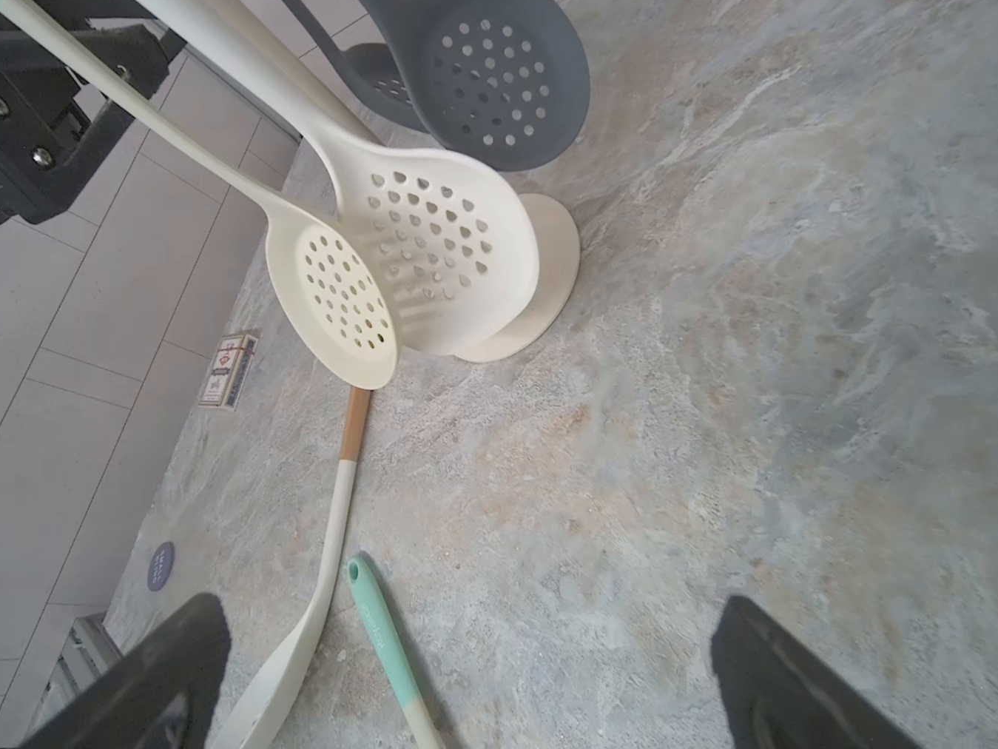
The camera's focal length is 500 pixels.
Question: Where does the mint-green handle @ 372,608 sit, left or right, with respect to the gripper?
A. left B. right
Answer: A

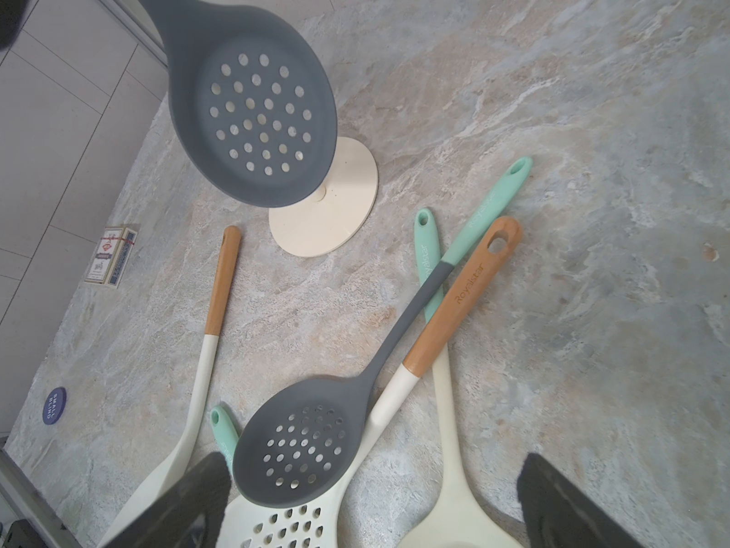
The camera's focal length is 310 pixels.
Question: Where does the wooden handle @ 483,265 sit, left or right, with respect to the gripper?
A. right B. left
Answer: A

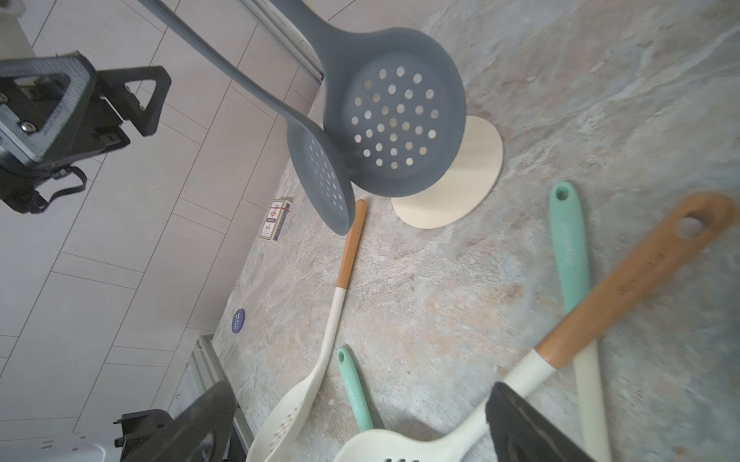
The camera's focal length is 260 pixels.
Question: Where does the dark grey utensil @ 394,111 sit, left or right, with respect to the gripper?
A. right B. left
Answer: A

